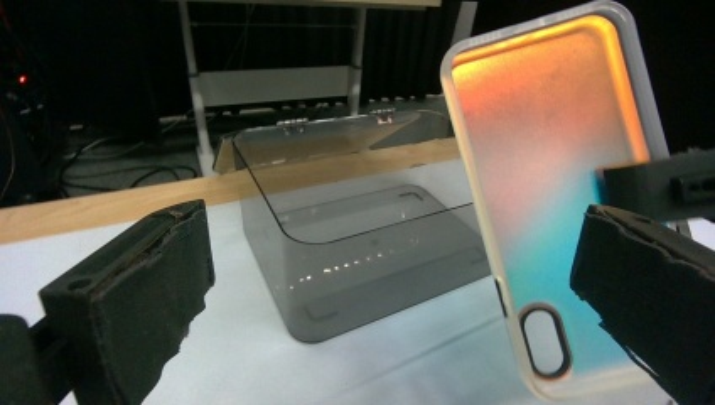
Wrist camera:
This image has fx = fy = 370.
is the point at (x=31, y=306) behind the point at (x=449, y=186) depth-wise No.
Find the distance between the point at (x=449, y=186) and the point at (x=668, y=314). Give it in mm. roughly 369 mm
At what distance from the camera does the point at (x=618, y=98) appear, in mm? About 150 mm from the camera.
